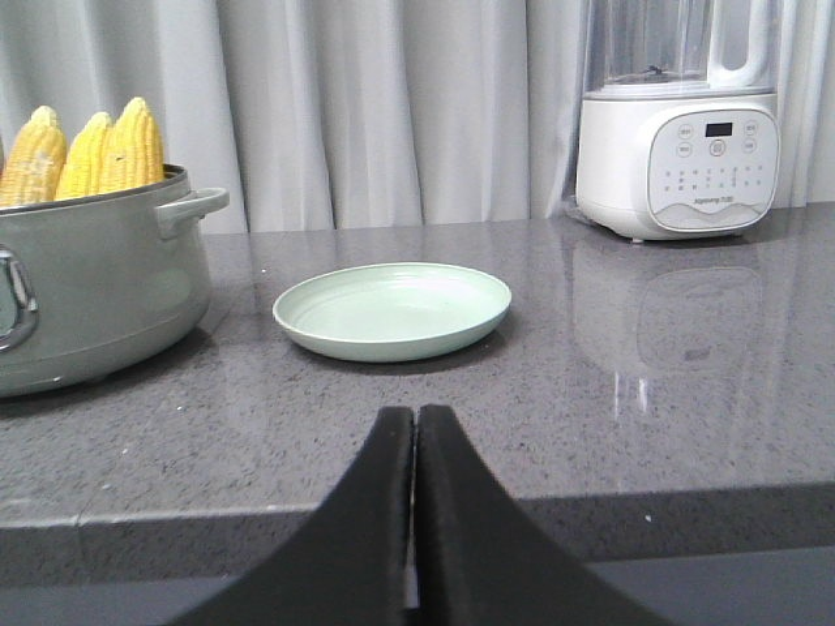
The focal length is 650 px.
How far must the fingertips go to be at the white plate seen at <389, 312>? Answer in a sentence.
Measured from the fingertips, the white plate seen at <389, 312> is 44.6 cm away.
